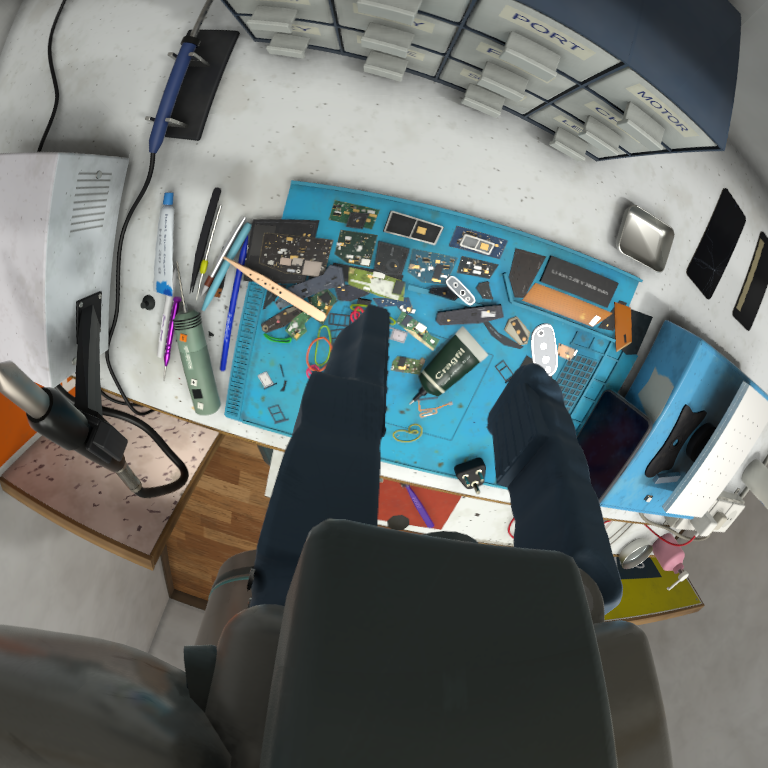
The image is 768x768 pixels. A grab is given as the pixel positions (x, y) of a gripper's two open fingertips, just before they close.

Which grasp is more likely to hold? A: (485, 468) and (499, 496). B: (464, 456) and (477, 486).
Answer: B

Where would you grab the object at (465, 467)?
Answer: [[450, 479], [492, 465]]

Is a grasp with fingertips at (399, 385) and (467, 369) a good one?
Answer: No

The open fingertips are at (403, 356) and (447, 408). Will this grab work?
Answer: Yes

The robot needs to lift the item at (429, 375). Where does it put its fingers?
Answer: [[422, 352], [461, 388]]

